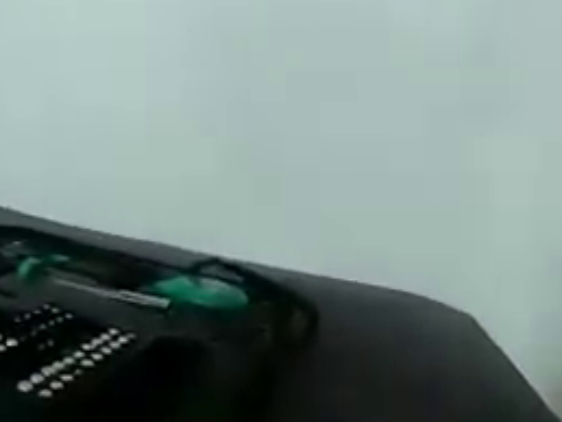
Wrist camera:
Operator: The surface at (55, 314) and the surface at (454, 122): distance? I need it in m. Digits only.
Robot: 0.490
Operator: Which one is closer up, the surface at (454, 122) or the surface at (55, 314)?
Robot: surface at (55, 314)
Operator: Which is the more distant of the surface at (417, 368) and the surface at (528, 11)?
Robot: surface at (528, 11)
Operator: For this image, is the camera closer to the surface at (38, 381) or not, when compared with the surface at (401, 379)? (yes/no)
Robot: Yes
